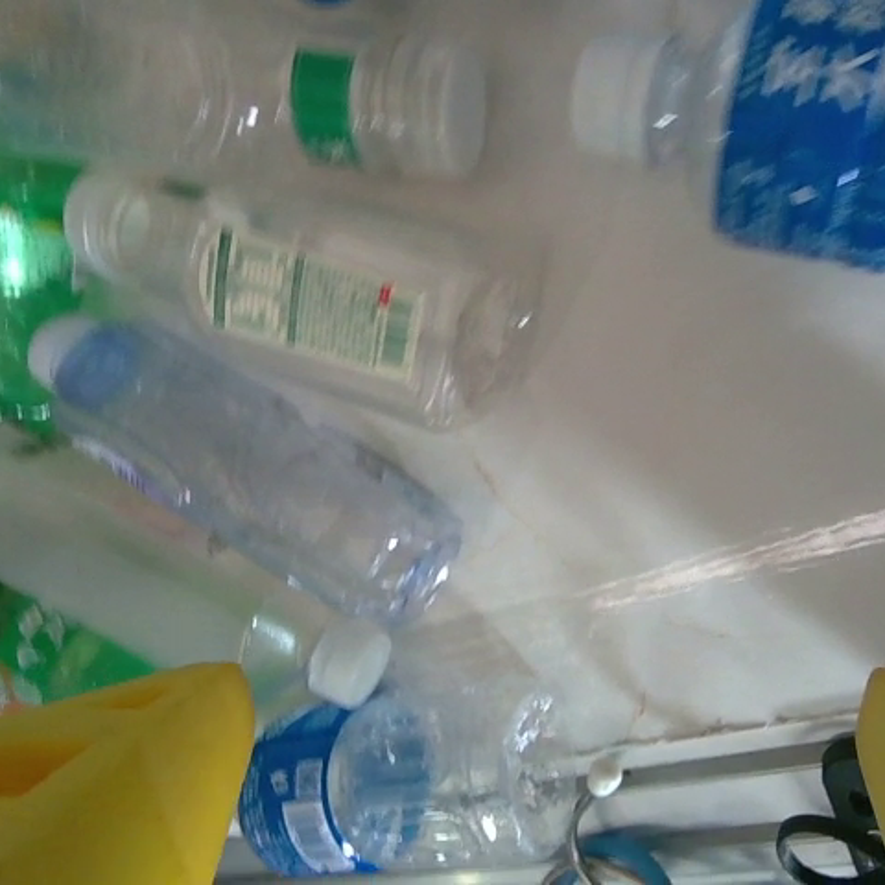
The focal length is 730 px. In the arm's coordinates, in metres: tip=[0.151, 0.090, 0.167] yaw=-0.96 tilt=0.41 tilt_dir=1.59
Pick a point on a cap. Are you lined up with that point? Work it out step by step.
Cap: at (616, 65)
Going straight down, the gripper lands at: (714, 438)
Error right in the picture ≈ -0.024 m
Error up in the picture ≈ 0.102 m
Picture right, in the arm's axes = (cos(yaw), sin(yaw)) = (cos(-0.96), sin(-0.96)) = (0.574, -0.819)
Picture up, in the arm's axes = (-sin(yaw), cos(yaw)) = (0.819, 0.574)
Move = error right × picture right + error up × picture up = -0.024 × (0.574, -0.819) + 0.102 × (0.819, 0.574) = (0.070, 0.078) m
New position = tip + move = (0.151, 0.090) + (0.070, 0.078) = (0.221, 0.168) m
Length of the move = √(0.070² + 0.078²) = 0.105 m
Lined up (within 0.02 m)? 0.105 ≥ 0.02, so no
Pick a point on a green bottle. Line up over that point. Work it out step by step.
Green bottle: at (19, 266)
Going straight down, the gripper lands at: (714, 438)
Error right in the picture ≈ -0.255 m
Error up in the picture ≈ 0.053 m
Picture right, in the arm's axes = (cos(yaw), sin(yaw)) = (cos(-0.96), sin(-0.96)) = (0.574, -0.819)
Picture up, in the arm's axes = (-sin(yaw), cos(yaw)) = (0.819, 0.574)
Move = error right × picture right + error up × picture up = -0.255 × (0.574, -0.819) + 0.053 × (0.819, 0.574) = (-0.103, 0.239) m
New position = tip + move = (0.151, 0.090) + (-0.103, 0.239) = (0.048, 0.329) m
Length of the move = √((-0.103)² + 0.239²) = 0.260 m
Lined up already (within 0.02 m)? 0.260 ≥ 0.02, so no
